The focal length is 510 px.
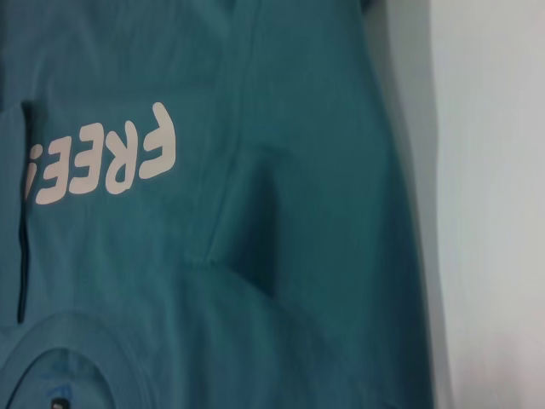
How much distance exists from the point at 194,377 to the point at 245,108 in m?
0.15

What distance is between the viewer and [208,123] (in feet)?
1.05

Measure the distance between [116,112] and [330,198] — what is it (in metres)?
0.21

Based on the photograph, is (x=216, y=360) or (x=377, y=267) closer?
(x=377, y=267)

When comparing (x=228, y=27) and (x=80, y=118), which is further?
(x=80, y=118)

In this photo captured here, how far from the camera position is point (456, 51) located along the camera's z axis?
24.1cm

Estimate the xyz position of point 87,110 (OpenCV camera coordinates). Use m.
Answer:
(-0.149, -0.076, 0.408)

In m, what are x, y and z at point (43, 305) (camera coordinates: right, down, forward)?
(-0.173, 0.073, 0.385)

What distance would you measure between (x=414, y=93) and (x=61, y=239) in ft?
0.91

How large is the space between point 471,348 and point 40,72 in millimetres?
428

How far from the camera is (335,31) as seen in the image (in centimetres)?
26.0

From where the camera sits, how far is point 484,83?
22.9cm

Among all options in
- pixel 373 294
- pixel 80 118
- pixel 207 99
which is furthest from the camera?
pixel 80 118

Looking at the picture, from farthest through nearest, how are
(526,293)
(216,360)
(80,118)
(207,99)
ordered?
(80,118) > (207,99) > (216,360) > (526,293)

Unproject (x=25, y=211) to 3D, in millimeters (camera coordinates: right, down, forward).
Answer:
(-206, 4, 426)

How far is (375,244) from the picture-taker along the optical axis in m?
0.23

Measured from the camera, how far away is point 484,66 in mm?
231

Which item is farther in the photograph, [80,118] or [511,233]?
[80,118]

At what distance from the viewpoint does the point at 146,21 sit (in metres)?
0.39

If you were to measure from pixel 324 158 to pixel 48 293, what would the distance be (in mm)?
247

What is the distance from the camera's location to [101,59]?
41.3cm

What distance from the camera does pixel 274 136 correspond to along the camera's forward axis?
27.7 cm

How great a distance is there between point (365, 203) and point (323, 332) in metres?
0.06
